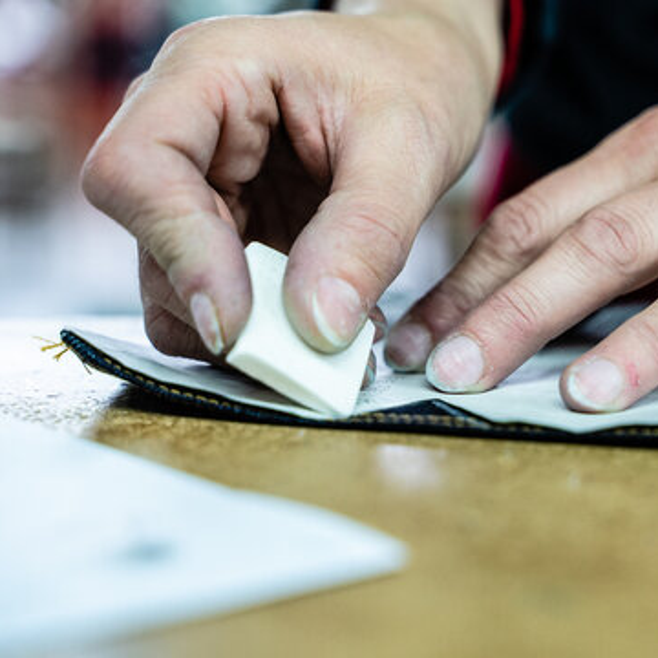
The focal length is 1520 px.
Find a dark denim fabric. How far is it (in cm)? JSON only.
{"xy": [456, 419], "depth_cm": 34.3}
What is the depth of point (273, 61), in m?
0.41
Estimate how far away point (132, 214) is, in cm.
36.2
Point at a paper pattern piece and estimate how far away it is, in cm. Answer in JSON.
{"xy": [496, 404], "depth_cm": 36.7}
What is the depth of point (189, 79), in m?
0.39
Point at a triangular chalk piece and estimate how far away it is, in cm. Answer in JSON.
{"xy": [291, 350], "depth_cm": 35.1}
